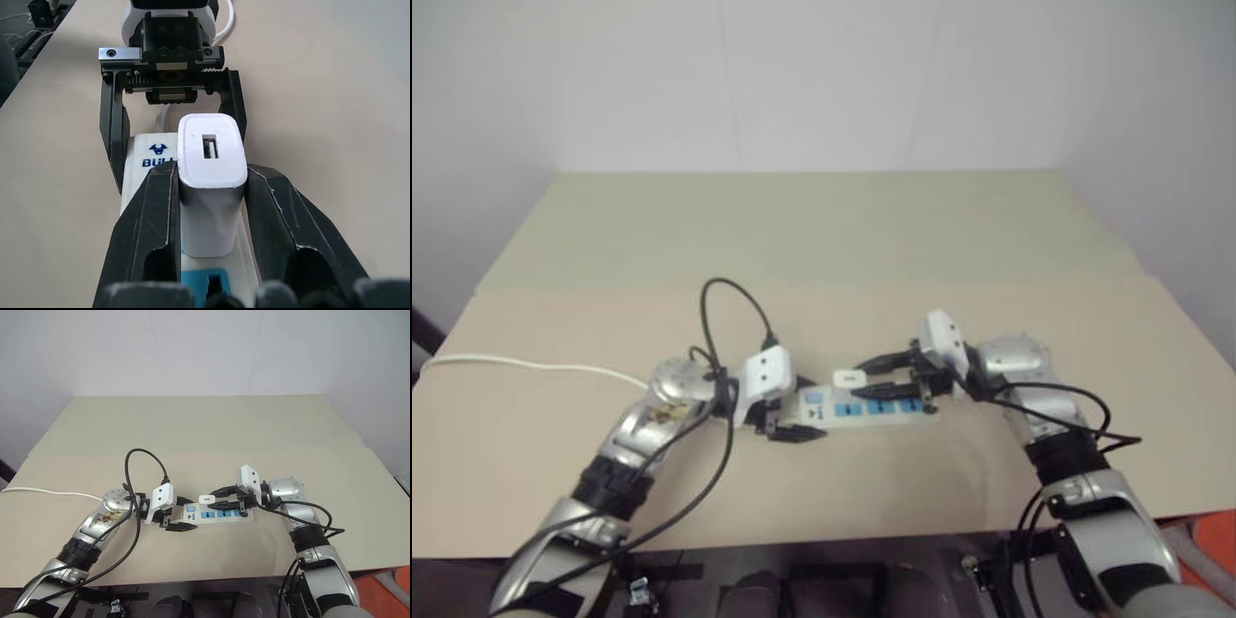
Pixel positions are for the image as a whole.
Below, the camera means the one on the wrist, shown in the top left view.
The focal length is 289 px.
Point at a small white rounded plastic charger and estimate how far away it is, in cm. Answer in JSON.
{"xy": [210, 179], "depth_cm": 8.9}
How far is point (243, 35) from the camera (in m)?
0.353
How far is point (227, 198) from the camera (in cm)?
9.1
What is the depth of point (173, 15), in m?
0.171
